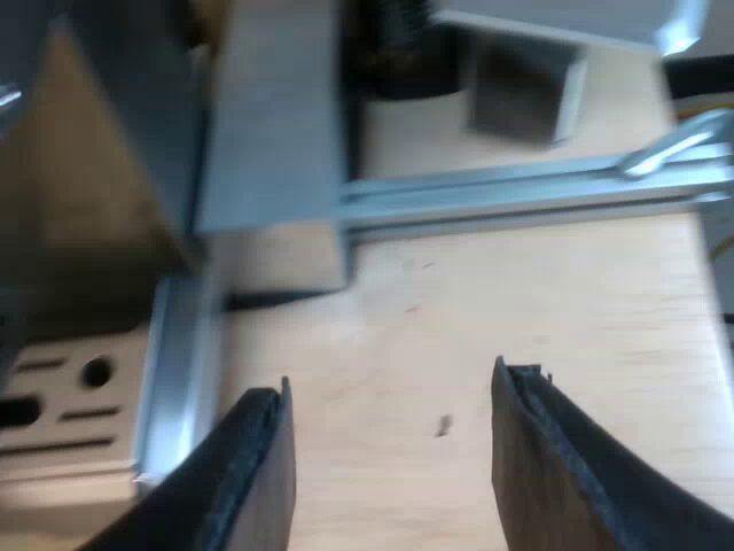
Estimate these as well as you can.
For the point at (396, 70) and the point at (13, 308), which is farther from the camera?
The point at (396, 70).
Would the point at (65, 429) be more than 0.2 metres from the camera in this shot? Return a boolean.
True
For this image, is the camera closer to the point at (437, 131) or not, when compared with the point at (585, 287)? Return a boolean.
False
